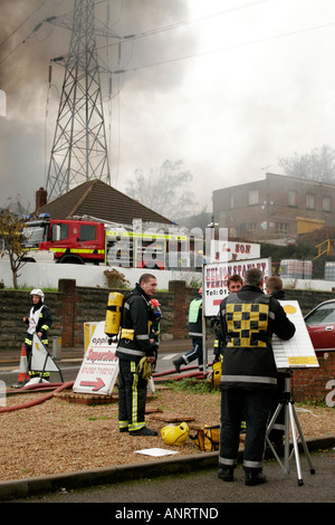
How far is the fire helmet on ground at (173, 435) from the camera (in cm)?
659.8
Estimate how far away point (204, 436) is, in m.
6.438
